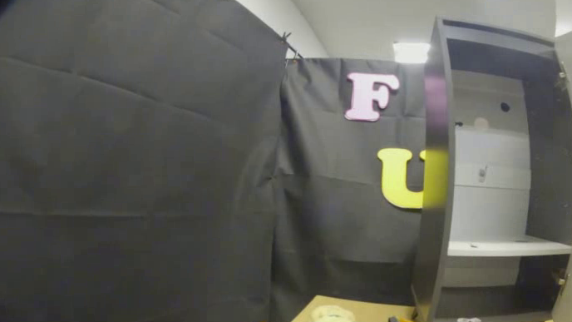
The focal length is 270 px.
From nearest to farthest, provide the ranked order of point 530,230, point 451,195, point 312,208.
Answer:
1. point 451,195
2. point 530,230
3. point 312,208

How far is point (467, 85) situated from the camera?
0.706 m

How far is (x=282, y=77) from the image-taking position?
55.78 inches

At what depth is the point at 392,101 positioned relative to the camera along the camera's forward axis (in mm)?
1300

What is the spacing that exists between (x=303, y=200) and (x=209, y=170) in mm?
455

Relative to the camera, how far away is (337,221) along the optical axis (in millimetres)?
1083

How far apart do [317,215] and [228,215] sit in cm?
39.0

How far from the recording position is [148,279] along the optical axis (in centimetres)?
62.8

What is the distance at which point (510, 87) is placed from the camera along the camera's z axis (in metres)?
0.640

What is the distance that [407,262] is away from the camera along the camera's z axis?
921 millimetres

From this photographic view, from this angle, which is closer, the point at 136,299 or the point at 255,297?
the point at 136,299

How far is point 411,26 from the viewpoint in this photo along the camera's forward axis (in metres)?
2.363

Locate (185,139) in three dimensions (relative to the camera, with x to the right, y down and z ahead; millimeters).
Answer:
(-336, -86, 842)

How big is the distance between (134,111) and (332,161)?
34.11 inches

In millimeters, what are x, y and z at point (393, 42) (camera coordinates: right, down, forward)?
(1252, -1704, 2801)

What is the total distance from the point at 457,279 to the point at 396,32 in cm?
301.2

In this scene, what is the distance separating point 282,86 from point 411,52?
2.273 meters

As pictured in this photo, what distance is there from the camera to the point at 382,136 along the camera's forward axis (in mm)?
1224

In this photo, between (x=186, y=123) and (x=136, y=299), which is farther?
(x=186, y=123)

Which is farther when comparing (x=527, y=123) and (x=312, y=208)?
(x=312, y=208)

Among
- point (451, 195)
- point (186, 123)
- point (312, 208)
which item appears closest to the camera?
point (451, 195)

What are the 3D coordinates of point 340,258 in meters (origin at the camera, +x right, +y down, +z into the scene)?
(0.221, 0.465, 1.030)

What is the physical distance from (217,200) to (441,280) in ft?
2.521
